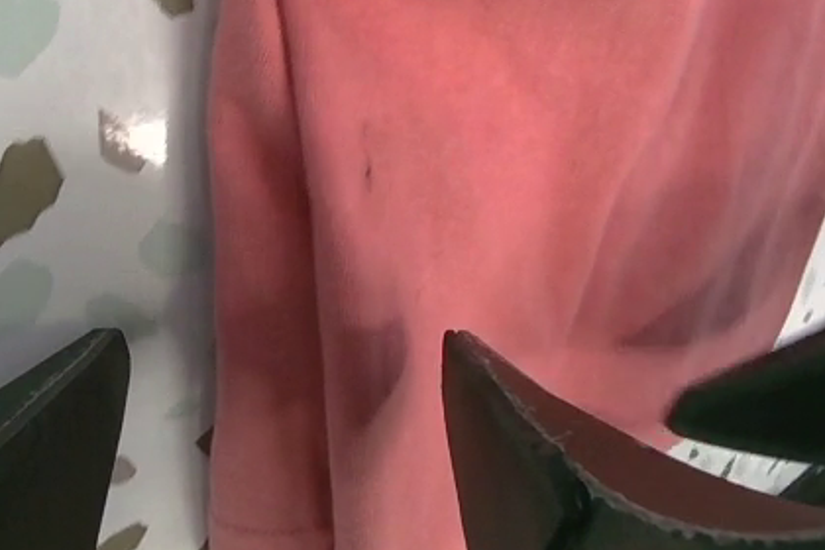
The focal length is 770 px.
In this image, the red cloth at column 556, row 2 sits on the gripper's right.
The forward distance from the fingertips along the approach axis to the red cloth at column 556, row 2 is 2.5 in.
